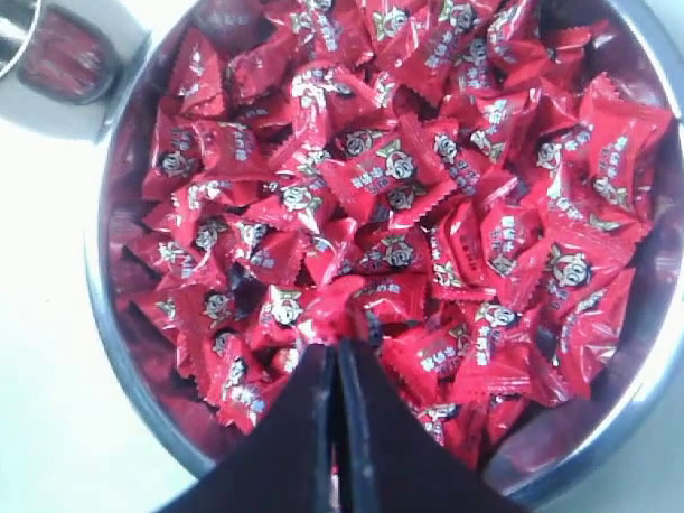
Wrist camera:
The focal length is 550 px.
Report the depth value at point x=601, y=15. A rough figure will do. 184mm
What depth would a depth sensor at the camera report for point x=490, y=447? A rough figure will do. 198mm
Report the depth value at point x=495, y=365. A rough figure will do. 192mm
Can you see whether point x=153, y=185 or point x=596, y=318 is farther from the camera? point x=153, y=185
Any idea how far point x=601, y=15 is from point x=490, y=447? A rough figure will do. 152mm
I'm checking: point x=476, y=216 further than 300mm from the camera? Answer yes or no. no
How far is point x=153, y=185 away from point x=577, y=53? A rough figure will do. 176mm
Estimate the camera's range to point x=577, y=53. A rough figure will do. 197mm
